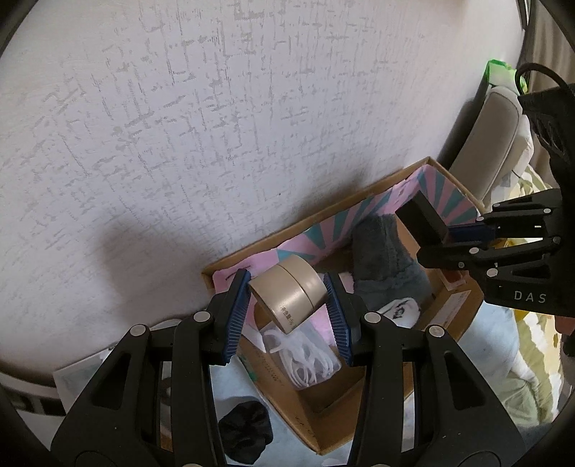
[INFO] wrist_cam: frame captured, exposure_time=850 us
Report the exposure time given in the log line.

850 us

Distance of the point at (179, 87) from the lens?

About 3.0 inches.

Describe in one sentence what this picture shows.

Black robotic grippers are working over an open box of assorted items, with one holding a round tan object and another holding a small dark block, beside a textured pale surface.

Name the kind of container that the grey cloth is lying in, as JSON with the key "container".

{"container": "box"}

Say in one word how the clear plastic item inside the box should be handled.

Gently

